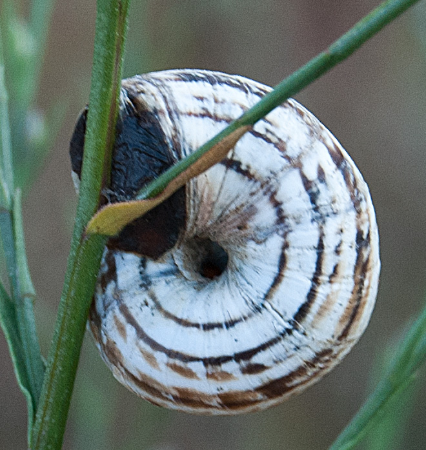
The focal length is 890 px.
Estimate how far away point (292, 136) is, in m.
0.039
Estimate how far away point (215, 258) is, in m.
0.046
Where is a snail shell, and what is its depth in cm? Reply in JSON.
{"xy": [230, 250], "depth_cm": 4.2}
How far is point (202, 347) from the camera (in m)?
0.041
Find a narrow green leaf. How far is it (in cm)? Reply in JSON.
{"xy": [26, 307], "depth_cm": 3.9}
